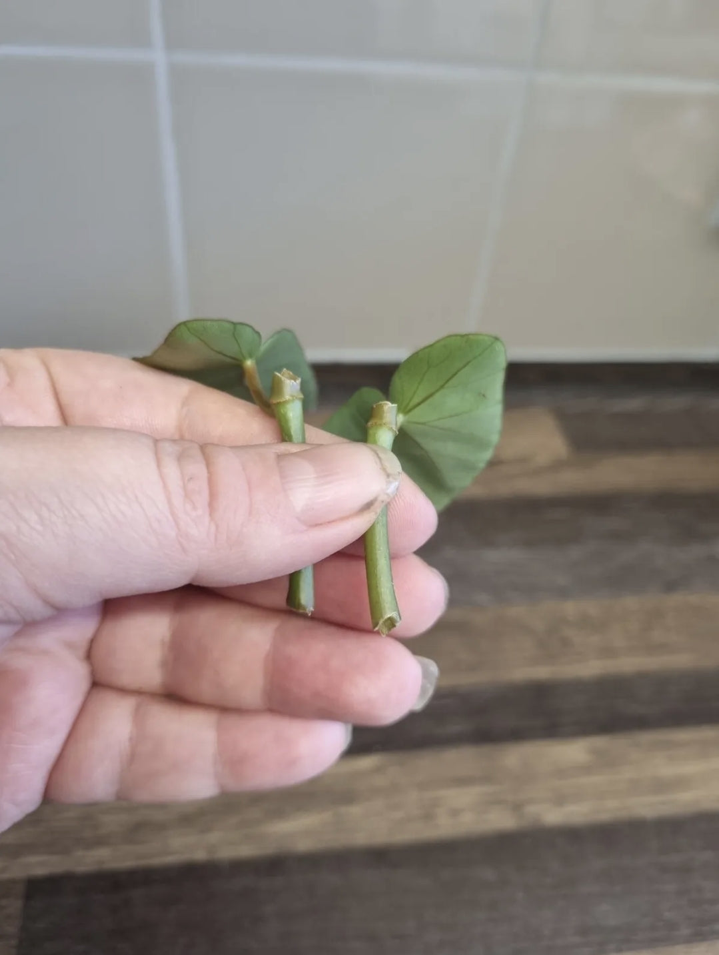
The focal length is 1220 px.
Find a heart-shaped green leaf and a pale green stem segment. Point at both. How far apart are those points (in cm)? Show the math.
Heart-shaped green leaf: at (439, 412), depth ≈ 18.5 cm
Pale green stem segment: at (296, 436), depth ≈ 18.4 cm
Difference across the image ≈ 2.2 cm
Depth difference = 18.5 − 18.4 = 0.1 cm
Straight-line distance = √(difference across the image² + depth difference²) = √(2.2² + 0.1²) = 2.2 cm
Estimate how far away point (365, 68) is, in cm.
23.0
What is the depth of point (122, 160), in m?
0.24
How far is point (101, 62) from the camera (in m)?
0.22
